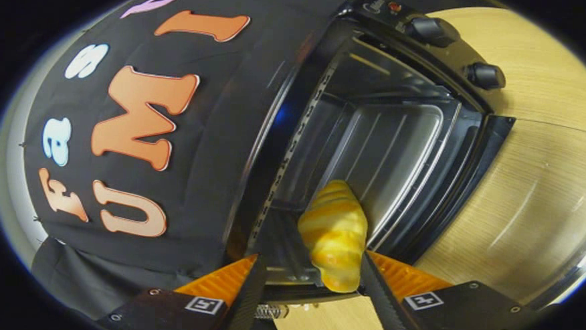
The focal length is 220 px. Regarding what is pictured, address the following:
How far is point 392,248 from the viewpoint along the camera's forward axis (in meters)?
0.20

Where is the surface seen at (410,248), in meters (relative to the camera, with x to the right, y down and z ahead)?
(0.123, 0.099, 0.190)

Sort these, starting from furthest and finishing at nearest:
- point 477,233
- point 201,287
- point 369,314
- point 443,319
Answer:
point 369,314
point 477,233
point 201,287
point 443,319

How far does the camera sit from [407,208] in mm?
199

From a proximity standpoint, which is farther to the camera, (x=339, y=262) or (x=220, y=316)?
(x=339, y=262)

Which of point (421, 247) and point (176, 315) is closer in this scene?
point (176, 315)

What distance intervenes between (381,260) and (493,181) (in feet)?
0.51

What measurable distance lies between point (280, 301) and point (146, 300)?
0.18 meters

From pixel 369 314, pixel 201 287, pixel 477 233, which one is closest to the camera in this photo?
pixel 201 287

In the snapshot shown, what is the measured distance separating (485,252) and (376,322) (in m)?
0.17

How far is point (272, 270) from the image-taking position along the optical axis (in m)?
0.24

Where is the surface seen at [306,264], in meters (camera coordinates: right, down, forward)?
(0.016, 0.150, 0.259)

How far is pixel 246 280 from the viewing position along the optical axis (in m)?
0.10

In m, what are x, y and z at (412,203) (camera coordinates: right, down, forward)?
(0.121, 0.043, 0.196)

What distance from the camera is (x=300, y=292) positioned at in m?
0.21

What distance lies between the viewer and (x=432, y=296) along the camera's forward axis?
61mm

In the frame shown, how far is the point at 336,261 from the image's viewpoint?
0.601 ft

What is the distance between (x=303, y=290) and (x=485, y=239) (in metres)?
0.21

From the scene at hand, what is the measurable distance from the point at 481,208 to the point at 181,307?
0.816ft

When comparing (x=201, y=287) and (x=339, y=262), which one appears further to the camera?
(x=339, y=262)

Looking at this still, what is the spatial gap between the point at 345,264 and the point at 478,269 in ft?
0.44

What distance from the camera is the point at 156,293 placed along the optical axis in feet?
0.23

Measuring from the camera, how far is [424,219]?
0.598ft
